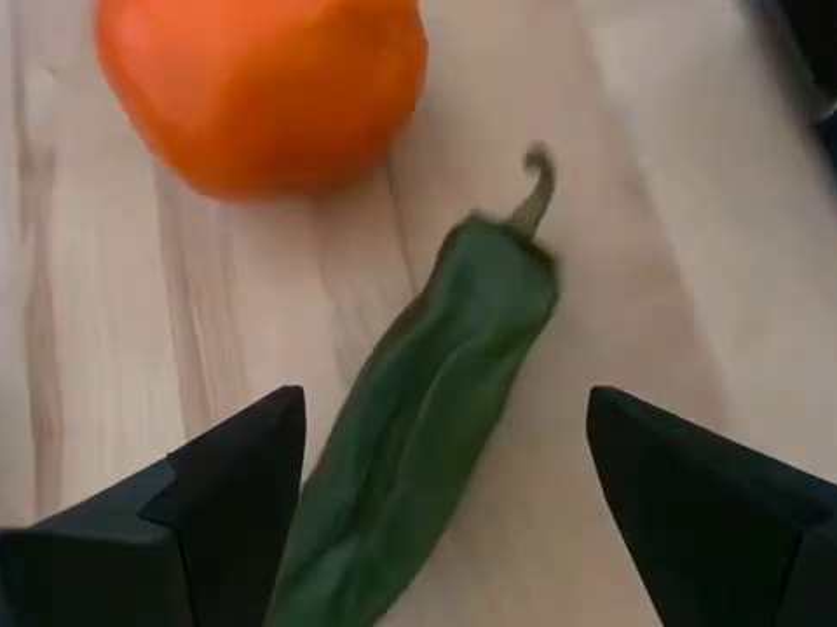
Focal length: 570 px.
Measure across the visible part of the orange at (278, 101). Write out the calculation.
Actual size ≈ 6.8 cm
Edge pixels: (121, 101), (417, 101)
Apparent size = 417 − 121 = 296 px
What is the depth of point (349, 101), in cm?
12.0
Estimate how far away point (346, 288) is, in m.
0.162
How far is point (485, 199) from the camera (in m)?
0.162
